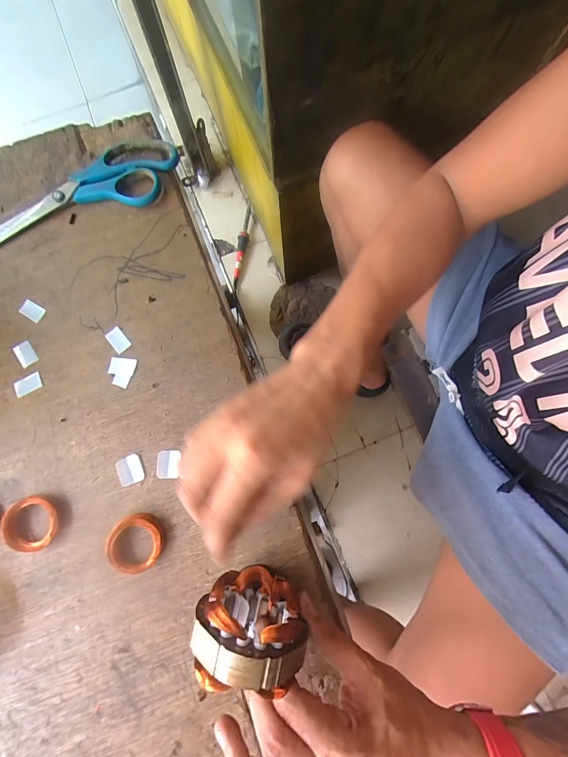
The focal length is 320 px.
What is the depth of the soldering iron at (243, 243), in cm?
85.8
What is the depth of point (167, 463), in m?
0.283
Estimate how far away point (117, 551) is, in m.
0.261
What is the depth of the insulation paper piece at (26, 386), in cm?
30.2
